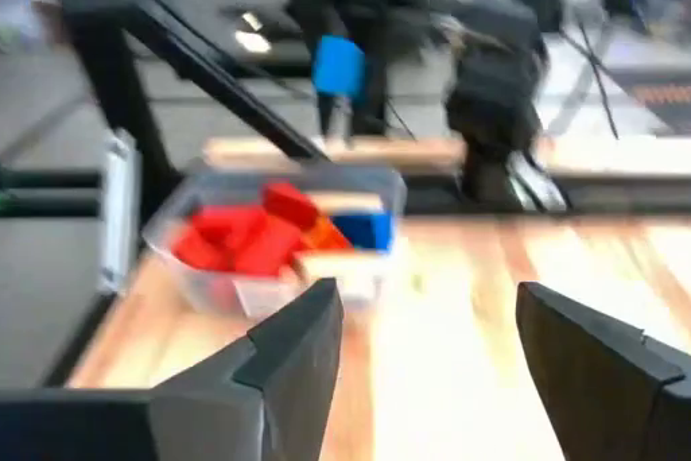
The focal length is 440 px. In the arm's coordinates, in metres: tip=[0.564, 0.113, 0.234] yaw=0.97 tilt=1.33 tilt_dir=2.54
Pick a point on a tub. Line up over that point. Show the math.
Tub: pixel (259, 282)
Spot straight below the gripper: below the image
Offset right in the image: about -0.116 m
Offset up in the image: about 0.180 m
Image right, in the arm's axes = (cos(yaw), sin(yaw)) = (cos(0.97), sin(0.97)) = (0.565, 0.825)
Image up, in the arm's axes = (-sin(yaw), cos(yaw)) = (-0.825, 0.565)
Move = offset right * image right + offset up * image up = -0.116 * (0.565, 0.825) + 0.180 * (-0.825, 0.565) = (-0.214, 0.006) m
Goal = tip + move = (0.564, 0.113) + (-0.214, 0.006) = (0.350, 0.119) m
Distance to move = sqrt((-0.214)^2 + 0.006^2) = 0.214 m
Lined up before the move (within 0.02 m)? 0.214 >= 0.02, so no
